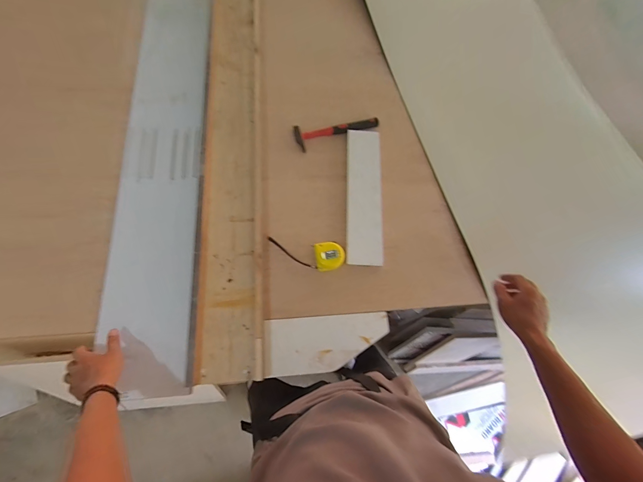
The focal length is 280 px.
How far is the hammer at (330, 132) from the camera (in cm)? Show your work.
Edges: (293, 134), (378, 125)
Actual size across the line of sight ~ 24.1 cm
Apparent size = sqrt((378 - 293)**2 + (134 - 125)**2) = 85 px
Distance from the camera = focal length * actual size / apparent size = 280 * 24.1 / 85 = 79.4 cm
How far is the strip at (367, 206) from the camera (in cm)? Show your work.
Edges: (365, 130), (364, 266)
Actual size across the line of sight ~ 35.1 cm
Apparent size = sqrt((365 - 364)**2 + (266 - 130)**2) = 136 px
Distance from the camera = focal length * actual size / apparent size = 280 * 35.1 / 136 = 72.3 cm
